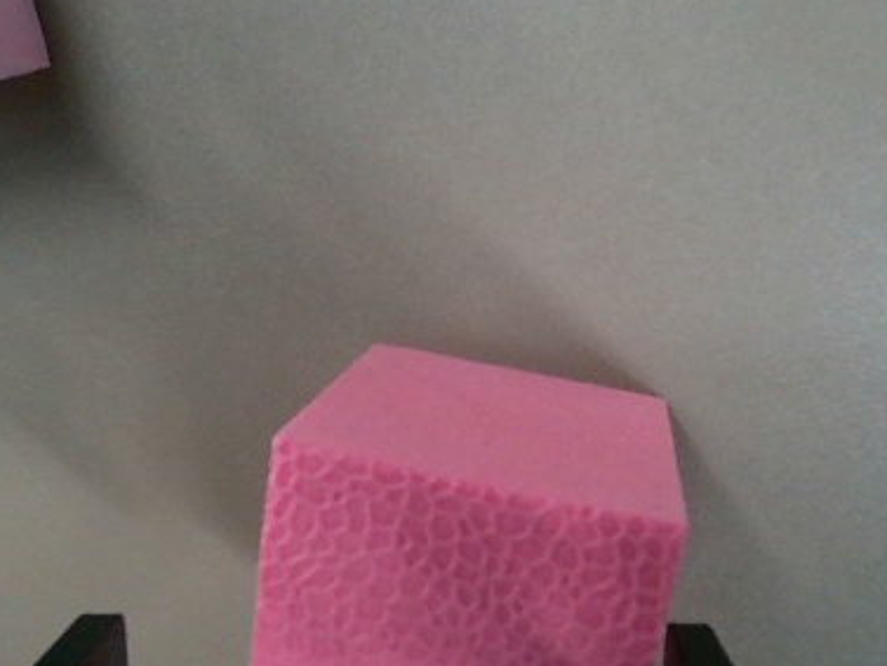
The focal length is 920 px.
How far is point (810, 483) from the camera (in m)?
0.18
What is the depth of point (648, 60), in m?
0.17
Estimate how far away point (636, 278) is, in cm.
17.5
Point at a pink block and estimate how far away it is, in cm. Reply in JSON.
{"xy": [476, 523], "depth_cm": 12.6}
